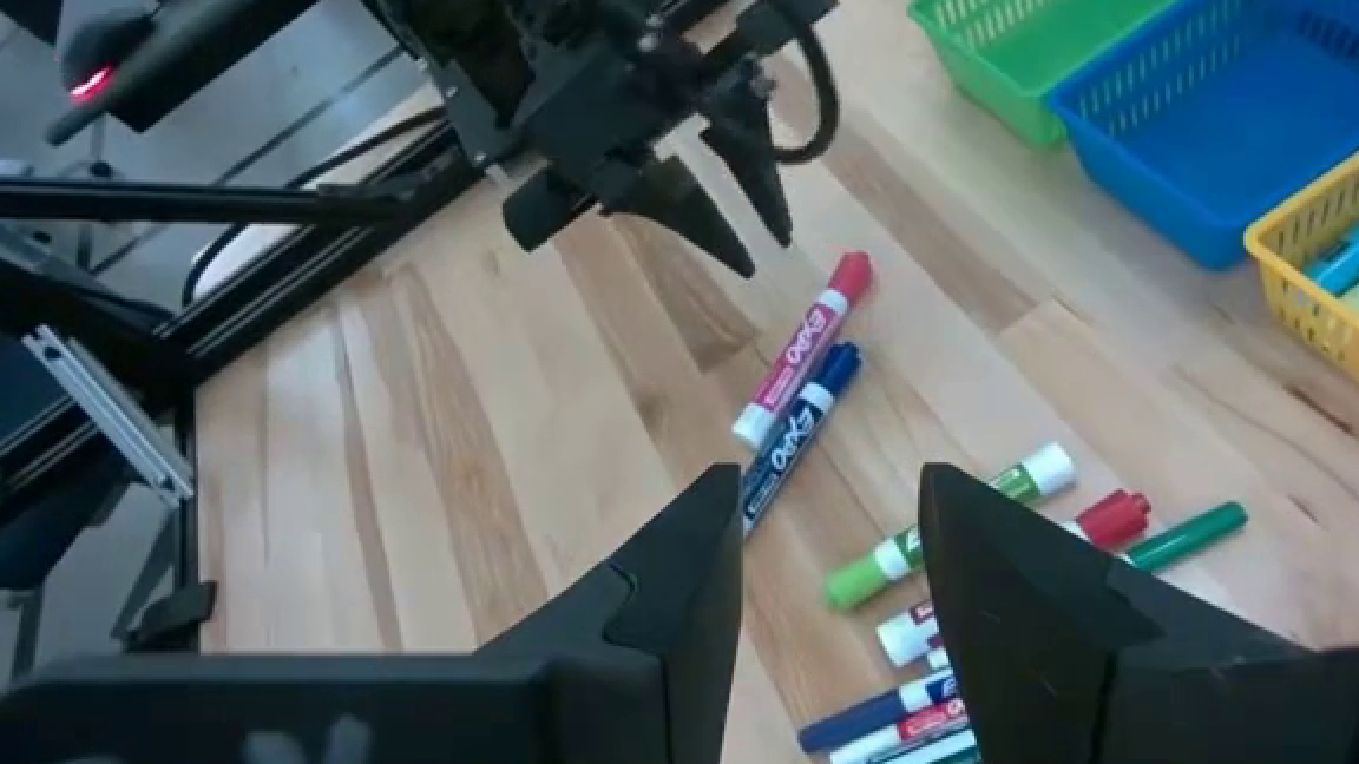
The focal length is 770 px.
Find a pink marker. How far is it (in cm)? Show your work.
Pixel: (815, 333)
Edges: (744, 443), (866, 255)
Size in the image = √((866 − 744)² + (443 − 255)²) = 224 px
Physical size ≈ 12.1 cm
Distance from the camera = focal length × physical size / size in the image = 770 × 12.1 / 224 = 41.6 cm
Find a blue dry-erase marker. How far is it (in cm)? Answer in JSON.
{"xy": [793, 432], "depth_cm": 37.7}
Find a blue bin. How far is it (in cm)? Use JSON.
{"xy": [1338, 27], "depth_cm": 36.8}
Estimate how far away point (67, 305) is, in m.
0.54
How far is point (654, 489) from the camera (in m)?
0.41
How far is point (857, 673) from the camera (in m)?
0.33
